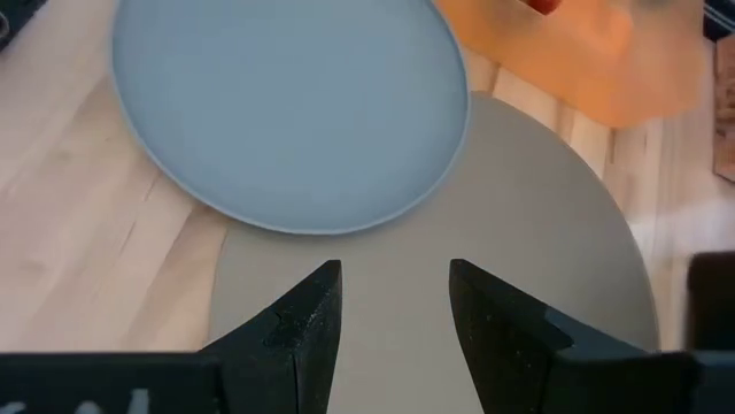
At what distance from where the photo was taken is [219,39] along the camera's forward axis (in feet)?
0.881

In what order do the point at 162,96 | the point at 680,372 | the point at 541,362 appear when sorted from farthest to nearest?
the point at 162,96 > the point at 541,362 > the point at 680,372

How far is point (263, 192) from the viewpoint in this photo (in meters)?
0.251

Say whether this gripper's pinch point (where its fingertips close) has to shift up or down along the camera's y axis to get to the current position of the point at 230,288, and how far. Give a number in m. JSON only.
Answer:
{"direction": "down", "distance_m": 0.031}

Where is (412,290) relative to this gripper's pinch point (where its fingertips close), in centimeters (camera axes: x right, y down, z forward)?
(2.4, 4.1, 16.0)

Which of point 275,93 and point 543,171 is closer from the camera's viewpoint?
point 275,93

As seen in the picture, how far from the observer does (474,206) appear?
0.992ft

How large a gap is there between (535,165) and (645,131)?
0.551ft

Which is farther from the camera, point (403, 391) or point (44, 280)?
point (403, 391)

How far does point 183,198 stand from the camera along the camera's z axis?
0.783 feet

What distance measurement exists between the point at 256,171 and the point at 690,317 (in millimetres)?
412

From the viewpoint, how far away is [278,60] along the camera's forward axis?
27.9 centimetres

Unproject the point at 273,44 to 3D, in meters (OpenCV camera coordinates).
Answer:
(-0.069, -0.125, 0.281)

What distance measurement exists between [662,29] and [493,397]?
481mm

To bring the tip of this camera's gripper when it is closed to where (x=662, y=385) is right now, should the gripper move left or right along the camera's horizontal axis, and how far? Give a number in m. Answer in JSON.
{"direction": "right", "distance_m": 0.022}

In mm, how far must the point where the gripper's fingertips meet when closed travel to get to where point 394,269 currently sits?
162

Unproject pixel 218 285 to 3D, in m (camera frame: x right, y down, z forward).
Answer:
(-0.091, 0.048, 0.231)

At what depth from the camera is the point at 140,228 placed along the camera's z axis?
22.6cm

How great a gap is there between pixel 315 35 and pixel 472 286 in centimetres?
26.7

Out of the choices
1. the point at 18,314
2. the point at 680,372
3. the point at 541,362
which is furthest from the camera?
the point at 18,314

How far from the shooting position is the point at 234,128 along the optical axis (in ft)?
0.842

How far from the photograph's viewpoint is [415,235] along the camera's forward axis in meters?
0.280

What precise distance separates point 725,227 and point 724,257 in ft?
0.250

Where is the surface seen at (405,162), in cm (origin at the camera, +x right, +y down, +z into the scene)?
(3.2, -3.6, 28.8)

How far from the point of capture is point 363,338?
0.824 feet

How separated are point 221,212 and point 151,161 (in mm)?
59
